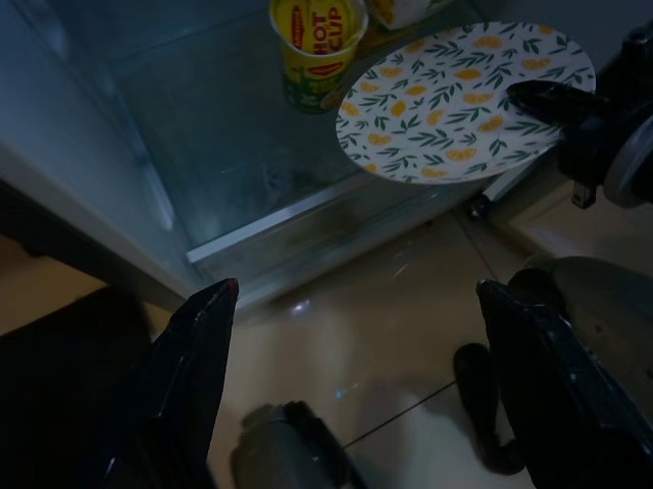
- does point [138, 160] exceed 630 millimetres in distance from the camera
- No.
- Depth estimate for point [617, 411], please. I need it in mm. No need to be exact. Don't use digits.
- Sixty-four millimetres.
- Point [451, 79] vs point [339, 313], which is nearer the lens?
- Point [451, 79].
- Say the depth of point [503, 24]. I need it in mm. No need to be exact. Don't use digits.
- Two hundred eighty-eight millimetres.
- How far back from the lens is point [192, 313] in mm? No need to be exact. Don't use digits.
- Eighty-five millimetres.
